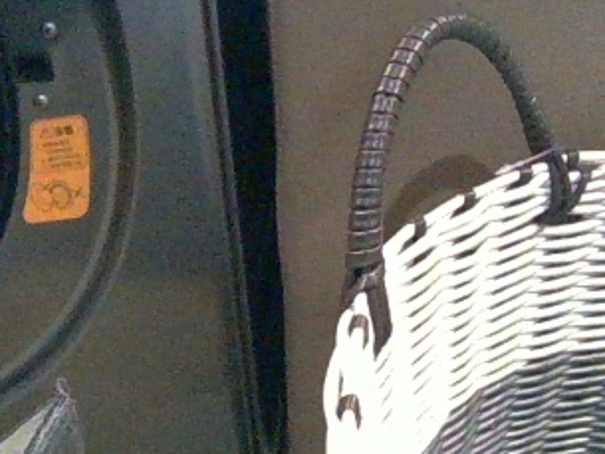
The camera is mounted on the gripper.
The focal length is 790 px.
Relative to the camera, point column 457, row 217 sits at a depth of 0.327 m.
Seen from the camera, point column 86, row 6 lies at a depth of 0.385 m.
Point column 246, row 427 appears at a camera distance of 0.525 m.
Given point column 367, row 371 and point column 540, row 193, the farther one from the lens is point column 540, row 193.
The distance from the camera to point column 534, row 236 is 0.370 m.
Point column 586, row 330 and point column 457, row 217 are 0.138 m apart.
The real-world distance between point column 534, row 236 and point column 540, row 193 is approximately 0.023 m.
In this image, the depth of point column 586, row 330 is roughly 0.417 m.
